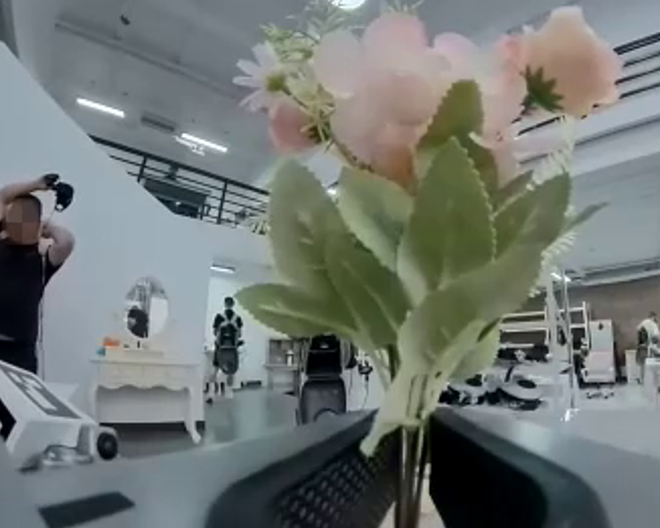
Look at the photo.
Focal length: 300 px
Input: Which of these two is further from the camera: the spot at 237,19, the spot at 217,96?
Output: The spot at 217,96.
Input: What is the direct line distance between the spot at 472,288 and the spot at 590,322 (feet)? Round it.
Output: Roughly 21 ft.
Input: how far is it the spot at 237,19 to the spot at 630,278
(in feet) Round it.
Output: Roughly 25 ft.
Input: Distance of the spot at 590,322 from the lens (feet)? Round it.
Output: Roughly 14 ft.
